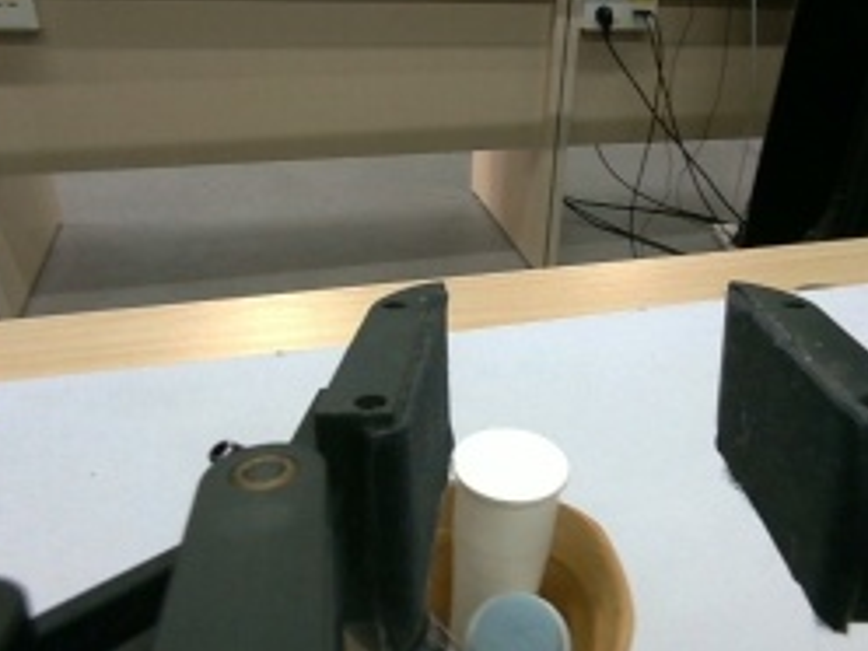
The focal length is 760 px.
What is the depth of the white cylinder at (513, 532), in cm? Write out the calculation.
Physical span ~ 2.2 cm
Opposite edges: (453, 532), (551, 532)
Span in the image = 551 - 453 = 98 px
Depth = focal length * physical span / span in the image = 760 * 2.2 / 98 = 17.1 cm
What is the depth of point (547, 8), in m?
1.663
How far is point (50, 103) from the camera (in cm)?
143.0
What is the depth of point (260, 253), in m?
1.978
